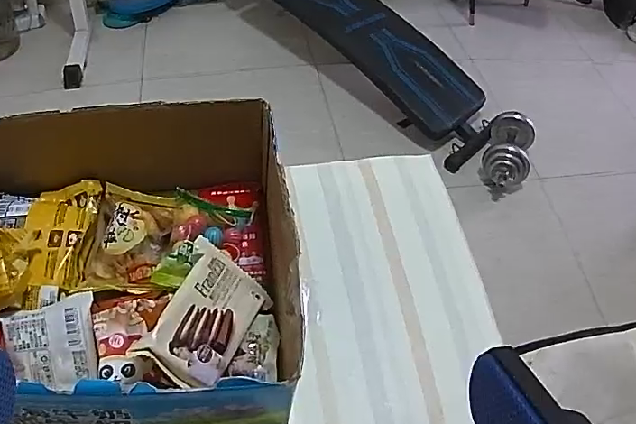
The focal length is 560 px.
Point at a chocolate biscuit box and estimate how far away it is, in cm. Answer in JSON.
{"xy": [205, 318], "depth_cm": 39.2}
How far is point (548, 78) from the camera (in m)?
1.767
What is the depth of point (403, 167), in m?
0.566
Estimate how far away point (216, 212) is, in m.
0.477
